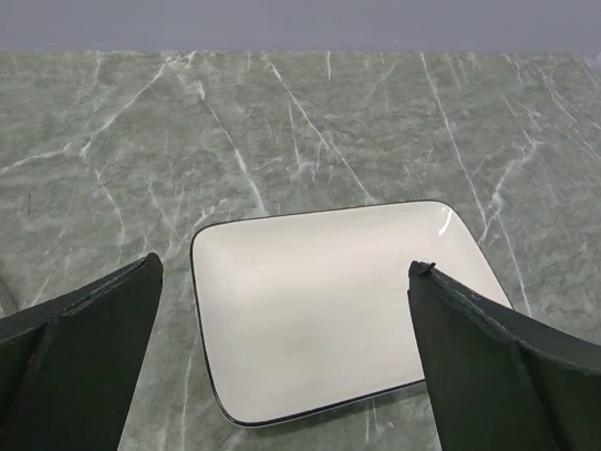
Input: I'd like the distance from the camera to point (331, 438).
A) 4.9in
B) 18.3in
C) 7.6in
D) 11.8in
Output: D
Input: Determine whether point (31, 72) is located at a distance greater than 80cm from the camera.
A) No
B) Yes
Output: A
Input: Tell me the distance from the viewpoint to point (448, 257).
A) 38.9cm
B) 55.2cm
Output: A
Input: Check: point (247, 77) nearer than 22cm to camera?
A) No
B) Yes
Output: A
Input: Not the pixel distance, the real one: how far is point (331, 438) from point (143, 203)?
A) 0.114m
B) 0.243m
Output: B
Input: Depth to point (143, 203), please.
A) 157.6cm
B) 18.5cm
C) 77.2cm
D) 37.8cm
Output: D
